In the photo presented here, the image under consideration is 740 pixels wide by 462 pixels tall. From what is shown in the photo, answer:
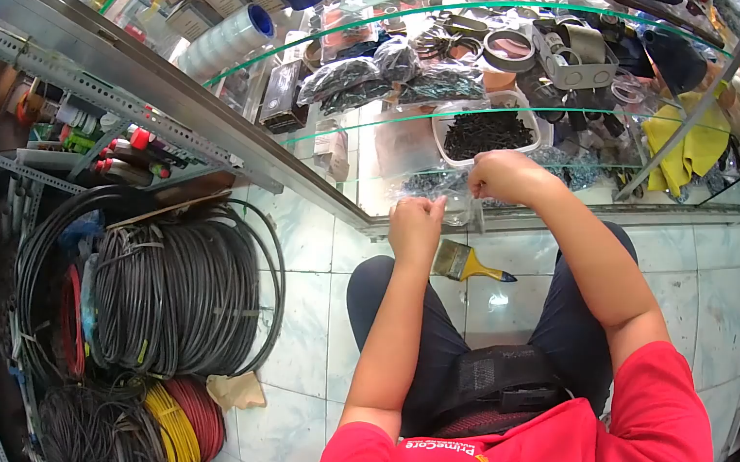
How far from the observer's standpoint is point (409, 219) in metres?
0.412

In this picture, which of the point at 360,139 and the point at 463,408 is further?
the point at 360,139

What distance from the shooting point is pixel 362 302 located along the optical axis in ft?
1.538

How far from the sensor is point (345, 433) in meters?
0.285

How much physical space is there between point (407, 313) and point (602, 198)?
0.578 meters

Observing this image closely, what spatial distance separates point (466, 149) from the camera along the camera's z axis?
1.551 ft

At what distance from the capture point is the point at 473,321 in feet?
2.379

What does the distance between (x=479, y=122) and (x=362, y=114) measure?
0.432 m

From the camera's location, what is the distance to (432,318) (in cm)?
44.4

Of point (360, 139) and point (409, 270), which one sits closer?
point (409, 270)

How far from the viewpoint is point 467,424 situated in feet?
1.014

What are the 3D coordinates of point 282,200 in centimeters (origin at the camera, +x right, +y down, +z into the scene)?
(-32.7, -11.5, 108.1)

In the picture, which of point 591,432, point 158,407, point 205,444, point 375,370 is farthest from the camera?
point 205,444

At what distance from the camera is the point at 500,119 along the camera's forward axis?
0.463 metres

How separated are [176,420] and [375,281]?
95.9 centimetres

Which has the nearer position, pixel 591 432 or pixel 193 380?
pixel 591 432

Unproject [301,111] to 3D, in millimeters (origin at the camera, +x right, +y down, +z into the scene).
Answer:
(-98, -174, 400)

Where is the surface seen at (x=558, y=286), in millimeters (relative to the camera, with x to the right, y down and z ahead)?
(286, 80, 384)

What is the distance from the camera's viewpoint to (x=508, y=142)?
447mm

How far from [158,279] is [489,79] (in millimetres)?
988

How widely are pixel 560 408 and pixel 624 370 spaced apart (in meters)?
0.085

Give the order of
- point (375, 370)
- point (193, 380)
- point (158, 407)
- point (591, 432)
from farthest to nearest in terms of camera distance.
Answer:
point (193, 380) > point (158, 407) > point (375, 370) > point (591, 432)

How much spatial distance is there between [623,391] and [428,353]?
0.990 ft
